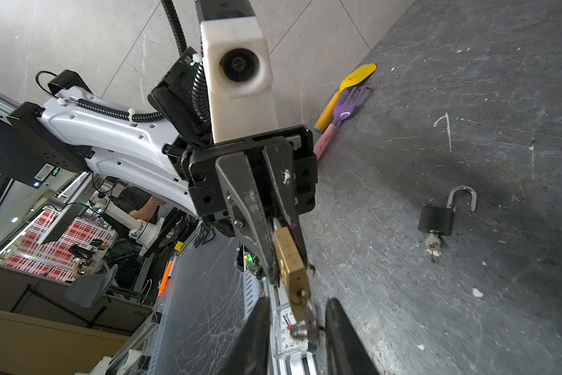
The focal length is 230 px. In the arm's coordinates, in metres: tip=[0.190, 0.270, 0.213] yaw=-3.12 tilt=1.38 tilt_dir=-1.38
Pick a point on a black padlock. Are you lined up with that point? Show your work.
Black padlock: pixel (437, 220)
Spot straight below the gripper: (308, 313)
Error right in the picture ≈ 0.052 m
Error up in the picture ≈ 0.126 m
Picture right, in the arm's axes = (cos(yaw), sin(yaw)) = (cos(-3.12), sin(-3.12)) = (-1.000, -0.022)
Picture up, in the arm's axes = (-sin(yaw), cos(yaw)) = (0.022, -1.000)
Move = error right * picture right + error up * picture up = 0.052 * (-1.000, -0.022) + 0.126 * (0.022, -1.000) = (-0.049, -0.127) m
Goal = tip + move = (0.190, 0.270) + (-0.049, -0.127) = (0.141, 0.143) m
Length of the move = sqrt((-0.049)^2 + (-0.127)^2) = 0.136 m
Lined up (within 0.02 m)? 0.136 >= 0.02, so no
